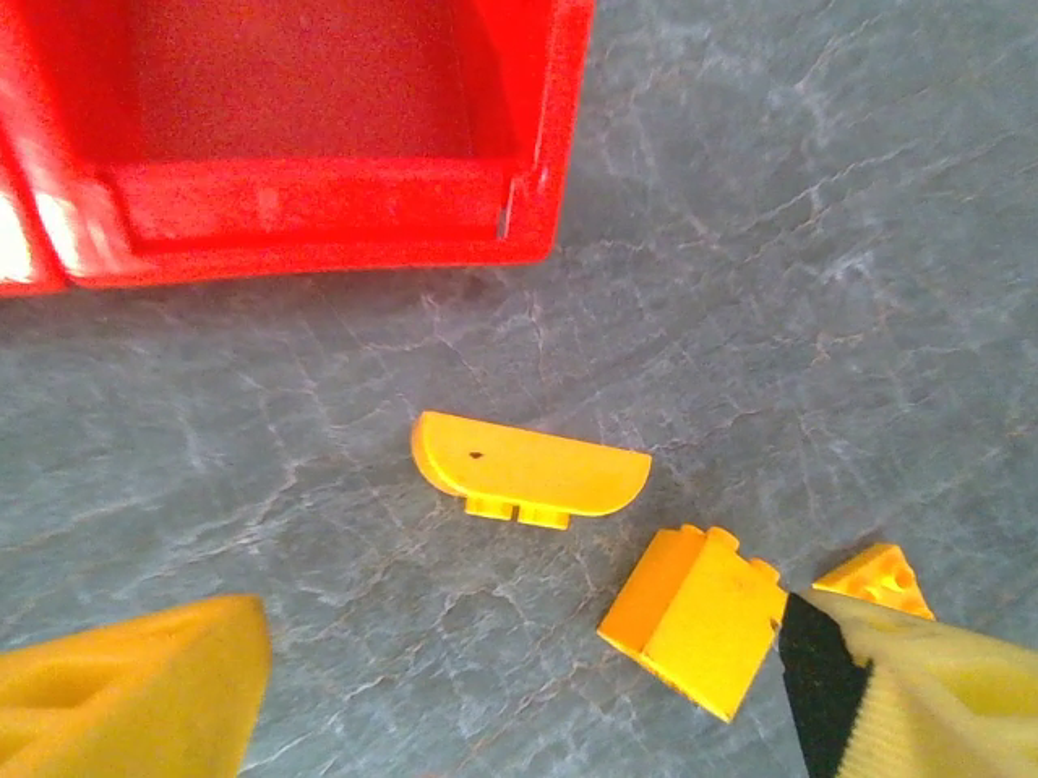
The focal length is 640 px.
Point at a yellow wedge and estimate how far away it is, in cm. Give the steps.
Position in the image: (694, 624)
Endpoints: (660, 680), (739, 555)
Size in the image = sqrt((739 - 660)^2 + (680 - 555)^2) = 148 px
Actual size ≈ 4.0 cm
Distance = focal length * actual size / size in the image = 640 * 4.0 / 148 = 17.3 cm
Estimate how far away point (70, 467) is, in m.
0.167
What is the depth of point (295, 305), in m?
0.188
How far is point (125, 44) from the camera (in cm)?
17.9
